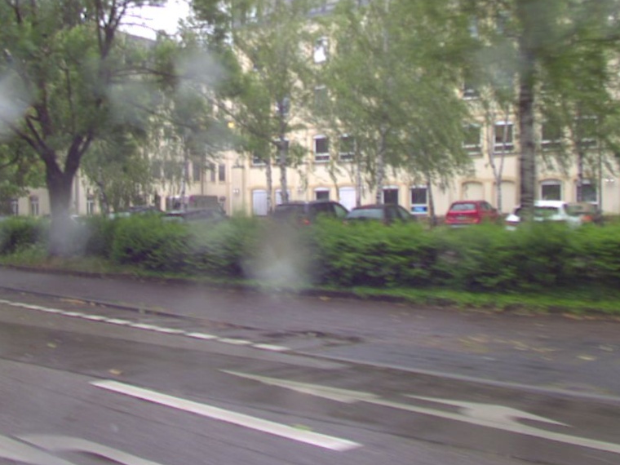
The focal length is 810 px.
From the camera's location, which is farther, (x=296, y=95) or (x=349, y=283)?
(x=296, y=95)

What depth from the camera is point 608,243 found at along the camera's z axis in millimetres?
12727

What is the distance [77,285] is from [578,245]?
1147cm

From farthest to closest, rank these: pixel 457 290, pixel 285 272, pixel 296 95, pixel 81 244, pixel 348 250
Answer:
pixel 296 95
pixel 81 244
pixel 285 272
pixel 348 250
pixel 457 290

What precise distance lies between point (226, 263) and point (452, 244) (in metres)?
5.04

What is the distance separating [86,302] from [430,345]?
798 cm

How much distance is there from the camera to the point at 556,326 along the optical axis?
41.1 feet

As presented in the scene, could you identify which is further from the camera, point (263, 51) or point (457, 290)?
point (263, 51)

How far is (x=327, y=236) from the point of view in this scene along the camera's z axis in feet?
52.8

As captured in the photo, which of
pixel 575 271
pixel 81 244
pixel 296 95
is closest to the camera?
pixel 575 271

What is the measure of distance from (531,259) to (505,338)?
2.77 metres

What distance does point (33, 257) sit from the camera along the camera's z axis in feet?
73.7

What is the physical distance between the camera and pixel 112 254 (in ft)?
65.0

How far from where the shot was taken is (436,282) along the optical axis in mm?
14694

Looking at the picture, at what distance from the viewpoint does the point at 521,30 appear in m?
15.5

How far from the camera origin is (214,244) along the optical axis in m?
17.7

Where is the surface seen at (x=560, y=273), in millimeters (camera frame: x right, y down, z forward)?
(3881, 615, 13436)

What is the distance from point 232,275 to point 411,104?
508 inches

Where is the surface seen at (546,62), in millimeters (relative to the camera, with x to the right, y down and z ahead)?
(3858, -2752, 13997)

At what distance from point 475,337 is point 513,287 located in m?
2.38

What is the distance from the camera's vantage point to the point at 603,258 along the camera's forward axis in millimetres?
12800

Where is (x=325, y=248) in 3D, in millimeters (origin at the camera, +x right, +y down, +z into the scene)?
(274, 293, 15822)

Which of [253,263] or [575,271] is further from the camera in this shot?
[253,263]
